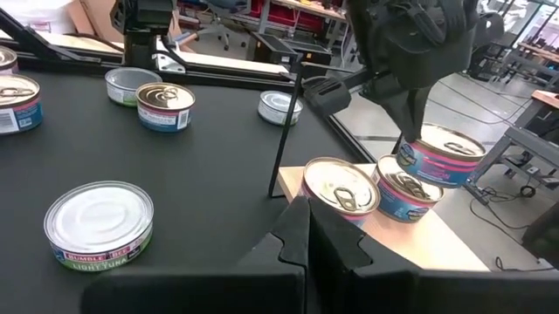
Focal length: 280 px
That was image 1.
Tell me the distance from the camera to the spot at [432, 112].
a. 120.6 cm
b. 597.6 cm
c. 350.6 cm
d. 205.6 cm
c
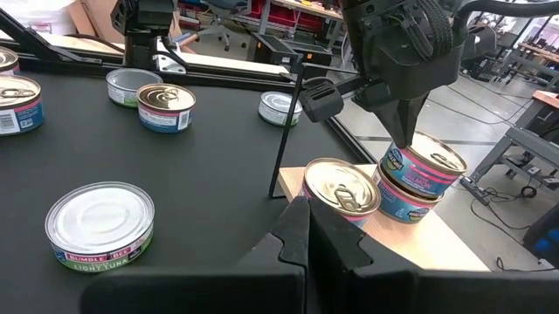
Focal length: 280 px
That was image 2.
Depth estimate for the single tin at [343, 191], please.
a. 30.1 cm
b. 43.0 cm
a
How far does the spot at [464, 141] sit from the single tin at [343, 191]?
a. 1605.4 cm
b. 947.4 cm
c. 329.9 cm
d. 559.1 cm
c
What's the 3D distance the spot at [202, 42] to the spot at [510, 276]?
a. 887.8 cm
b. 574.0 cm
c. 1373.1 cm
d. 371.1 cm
d
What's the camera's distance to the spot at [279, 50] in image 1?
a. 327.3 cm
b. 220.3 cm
b
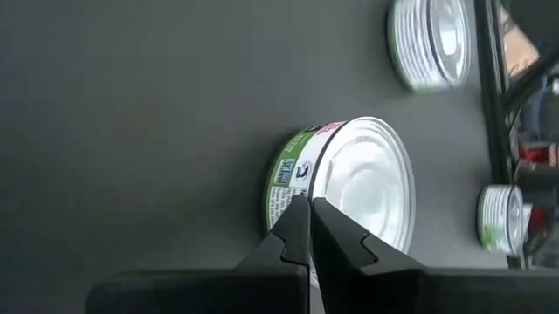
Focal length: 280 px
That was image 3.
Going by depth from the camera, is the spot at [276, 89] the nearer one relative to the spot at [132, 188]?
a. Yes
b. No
b
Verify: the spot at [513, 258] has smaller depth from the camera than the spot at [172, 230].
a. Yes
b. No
b
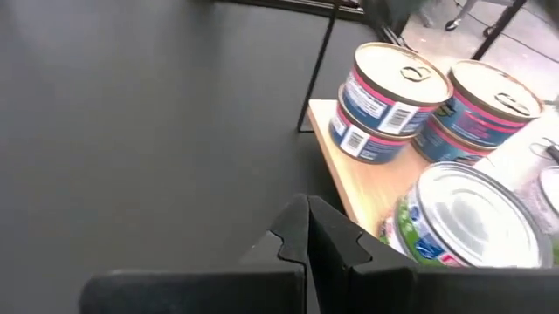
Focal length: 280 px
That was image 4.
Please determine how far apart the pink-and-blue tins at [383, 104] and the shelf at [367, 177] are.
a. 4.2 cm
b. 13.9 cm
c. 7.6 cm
c
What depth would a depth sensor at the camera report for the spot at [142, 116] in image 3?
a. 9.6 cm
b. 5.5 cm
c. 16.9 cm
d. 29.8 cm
a
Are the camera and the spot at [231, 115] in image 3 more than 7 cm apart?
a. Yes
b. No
a
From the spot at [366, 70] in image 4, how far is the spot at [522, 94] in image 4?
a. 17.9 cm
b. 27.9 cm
a
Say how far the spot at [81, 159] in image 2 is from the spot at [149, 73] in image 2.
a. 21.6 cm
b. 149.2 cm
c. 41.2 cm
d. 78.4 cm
a
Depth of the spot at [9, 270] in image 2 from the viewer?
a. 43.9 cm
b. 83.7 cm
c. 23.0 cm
c
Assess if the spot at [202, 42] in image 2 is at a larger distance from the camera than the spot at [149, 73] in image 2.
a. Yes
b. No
a
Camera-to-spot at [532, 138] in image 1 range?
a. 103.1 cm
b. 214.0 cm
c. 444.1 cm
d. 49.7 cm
b
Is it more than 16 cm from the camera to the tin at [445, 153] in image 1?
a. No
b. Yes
b
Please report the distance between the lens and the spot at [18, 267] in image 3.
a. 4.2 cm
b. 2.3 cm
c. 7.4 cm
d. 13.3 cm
c
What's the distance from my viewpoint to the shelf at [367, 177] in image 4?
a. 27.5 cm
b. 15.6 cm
a
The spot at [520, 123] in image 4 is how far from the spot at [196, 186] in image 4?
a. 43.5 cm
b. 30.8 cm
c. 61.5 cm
b
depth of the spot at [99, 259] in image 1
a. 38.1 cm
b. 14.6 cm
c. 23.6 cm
c
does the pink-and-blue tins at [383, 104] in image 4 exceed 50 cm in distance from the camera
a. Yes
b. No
b
